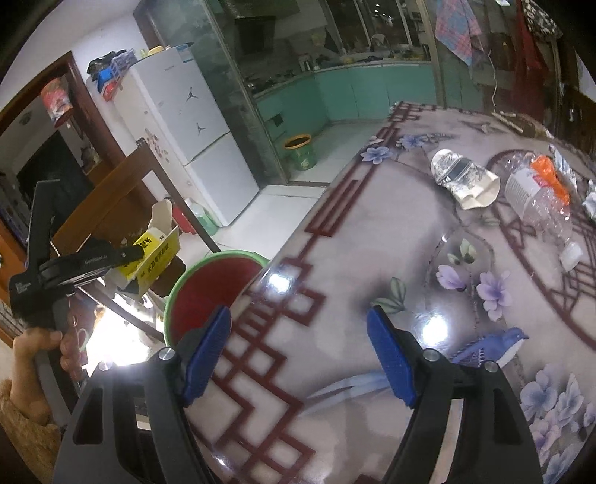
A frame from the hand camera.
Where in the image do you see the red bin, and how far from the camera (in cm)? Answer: (x=209, y=294), 47.0 cm
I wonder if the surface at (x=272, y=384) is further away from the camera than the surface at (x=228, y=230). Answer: No.
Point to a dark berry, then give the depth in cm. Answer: I can't find the dark berry in this picture.
